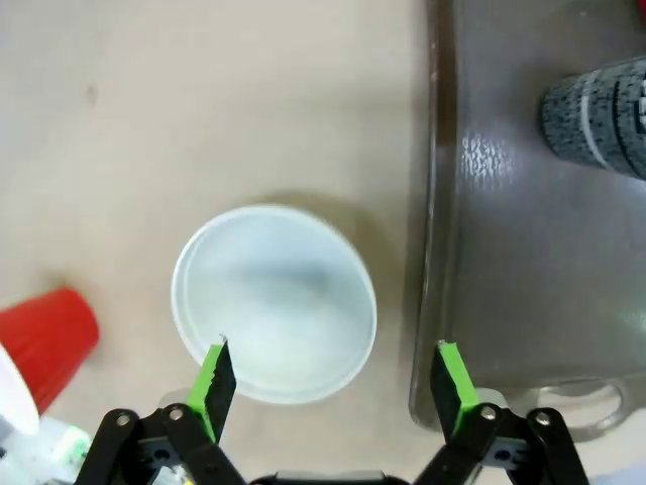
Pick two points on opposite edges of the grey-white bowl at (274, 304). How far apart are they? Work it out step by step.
Physical size ≈ 11.2 cm
Opposite edges: (189, 241), (363, 365)
Size in pixels = √((363 - 189)² + (365 - 241)²) = 214 px
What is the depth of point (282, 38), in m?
0.187
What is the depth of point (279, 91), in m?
0.197
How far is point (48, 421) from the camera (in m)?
0.496
